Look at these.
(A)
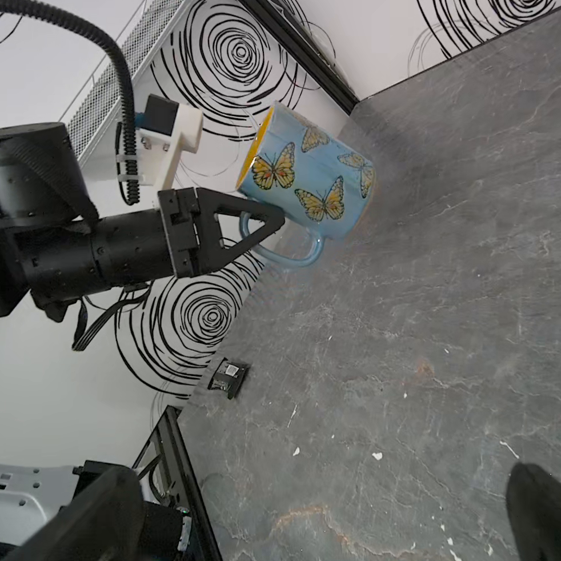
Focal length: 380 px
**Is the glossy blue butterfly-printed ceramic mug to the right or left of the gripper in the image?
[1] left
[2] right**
1

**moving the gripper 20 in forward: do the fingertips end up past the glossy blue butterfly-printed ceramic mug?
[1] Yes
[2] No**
1

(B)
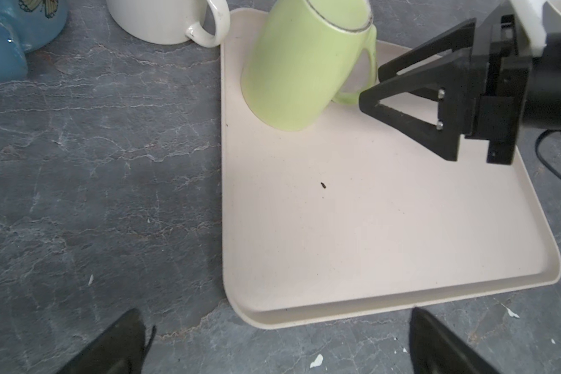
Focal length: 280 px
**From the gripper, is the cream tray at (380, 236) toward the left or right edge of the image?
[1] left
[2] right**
2

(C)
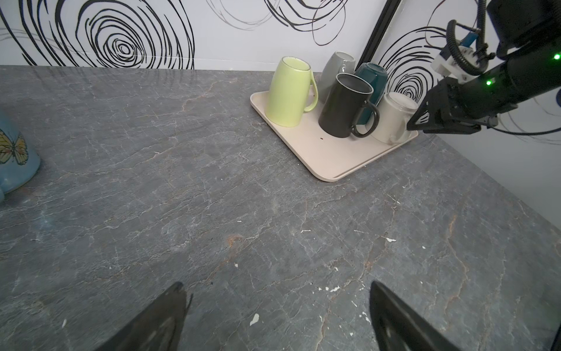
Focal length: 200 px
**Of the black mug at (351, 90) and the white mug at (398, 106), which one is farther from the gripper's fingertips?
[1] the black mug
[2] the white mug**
2

